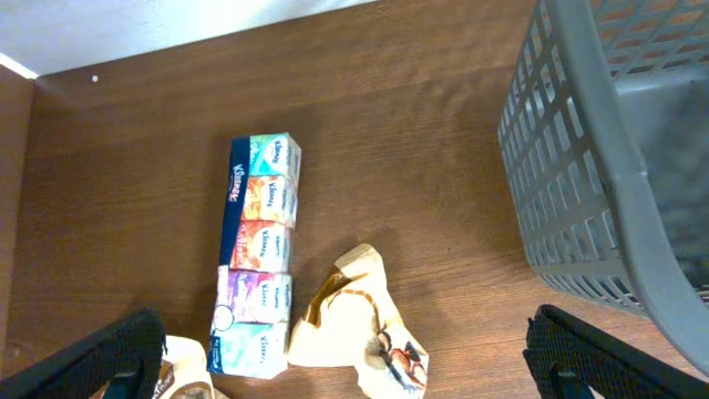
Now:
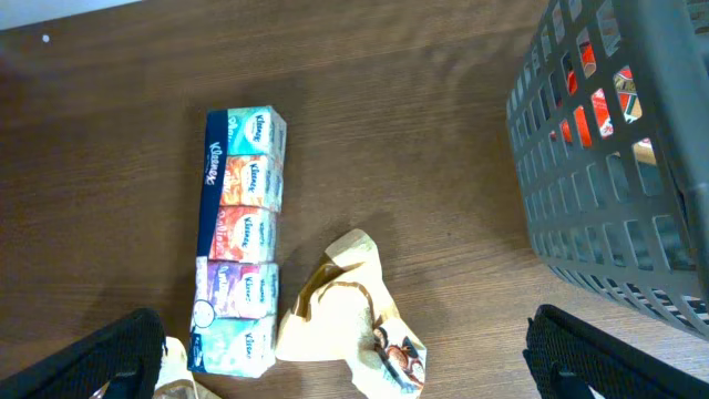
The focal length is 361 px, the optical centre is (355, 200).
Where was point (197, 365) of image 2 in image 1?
[216, 366]
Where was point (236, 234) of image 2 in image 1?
[255, 245]
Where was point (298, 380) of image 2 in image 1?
[308, 387]
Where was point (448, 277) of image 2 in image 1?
[448, 289]
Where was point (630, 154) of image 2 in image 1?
[582, 162]
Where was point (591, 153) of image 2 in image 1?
[558, 165]
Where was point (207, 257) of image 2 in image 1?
[228, 266]
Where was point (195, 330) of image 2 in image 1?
[215, 333]
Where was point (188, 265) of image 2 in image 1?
[210, 276]
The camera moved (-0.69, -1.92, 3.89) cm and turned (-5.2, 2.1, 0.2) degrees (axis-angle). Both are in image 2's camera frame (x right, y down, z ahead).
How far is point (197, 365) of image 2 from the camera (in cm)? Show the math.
Same point in image 1: (216, 366)
Lens distortion: small
Corrected for the turn = (216, 366) rotated by (5.2, -2.1, -0.2) degrees = (207, 330)
Shift in y = 330 - 365 = -35 px
Pixels from centre = 330 - 200 = 130 px
Depth = (focal length * move down - pixels from centre * move ahead) / shift = (361 * (-1.92) - 130 * 3.89) / (-35) = (-693.12 - 505.7) / (-35) = -1198.82 / (-35) = 34.3 cm
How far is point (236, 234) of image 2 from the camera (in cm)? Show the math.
Same point in image 1: (255, 245)
Lens distortion: small
Corrected for the turn = (255, 245) rotated by (5.2, -2.1, -0.2) degrees = (241, 213)
Shift in y = 213 - 234 = -21 px
Pixels from centre = 213 - 200 = 13 px
Depth = (focal length * move down - pixels from centre * move ahead) / shift = (361 * (-1.92) - 13 * 3.89) / (-21) = (-693.12 - 50.57) / (-21) = -743.69 / (-21) = 35.4 cm
